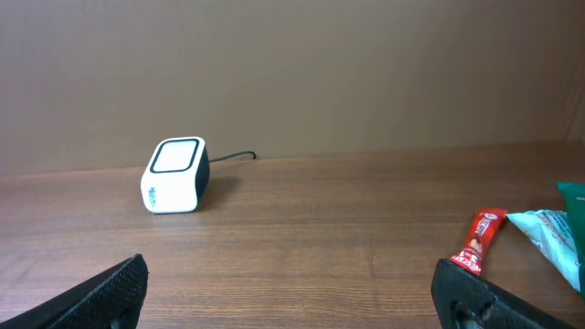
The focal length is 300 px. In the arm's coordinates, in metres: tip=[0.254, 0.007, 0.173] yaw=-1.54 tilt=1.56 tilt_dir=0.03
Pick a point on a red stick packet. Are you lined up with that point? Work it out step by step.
Red stick packet: pixel (488, 218)
Where the gripper would land if lowered straight down: below the image
Error right in the image ≈ 0.235 m
Error up in the image ≈ 0.235 m
Image right, in the arm's axes = (cos(yaw), sin(yaw)) = (cos(-1.54), sin(-1.54)) = (0.031, -1.000)
Image up, in the arm's axes = (-sin(yaw), cos(yaw)) = (1.000, 0.031)
Move = error right · image right + error up · image up = 0.235 · (0.031, -1.000) + 0.235 · (1.000, 0.031) = (0.242, -0.228) m
Target = tip + move = (0.254, 0.007) + (0.242, -0.228) = (0.496, -0.221) m
Distance to move = √(0.242² + (-0.228)²) = 0.332 m
Lined up (within 0.02 m)? 0.332 ≥ 0.02, so no
